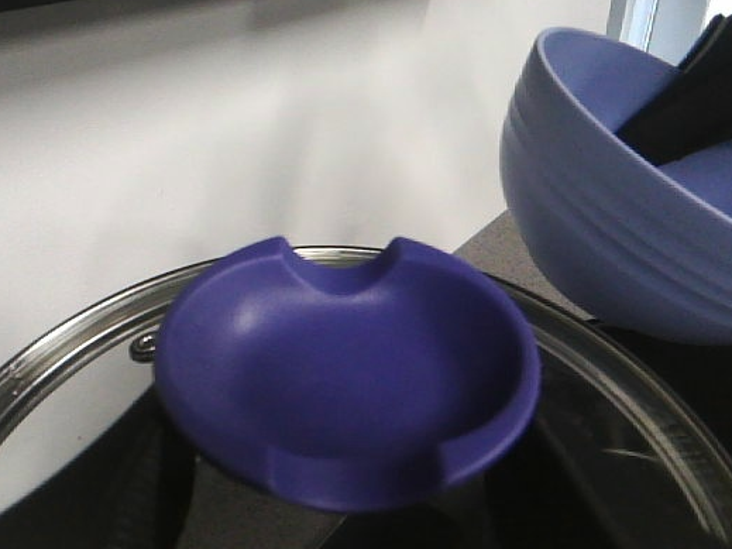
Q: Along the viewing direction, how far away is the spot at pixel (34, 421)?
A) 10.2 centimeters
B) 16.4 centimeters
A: B
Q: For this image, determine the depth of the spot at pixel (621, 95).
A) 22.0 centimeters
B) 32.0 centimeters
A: B
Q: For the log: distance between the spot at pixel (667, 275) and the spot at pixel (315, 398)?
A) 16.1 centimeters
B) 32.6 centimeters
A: A
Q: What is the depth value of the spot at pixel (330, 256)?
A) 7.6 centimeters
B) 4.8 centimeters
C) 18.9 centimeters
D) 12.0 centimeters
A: C
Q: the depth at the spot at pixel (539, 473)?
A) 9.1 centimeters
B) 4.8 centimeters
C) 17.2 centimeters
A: A
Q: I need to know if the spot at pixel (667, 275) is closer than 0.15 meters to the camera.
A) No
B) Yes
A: A
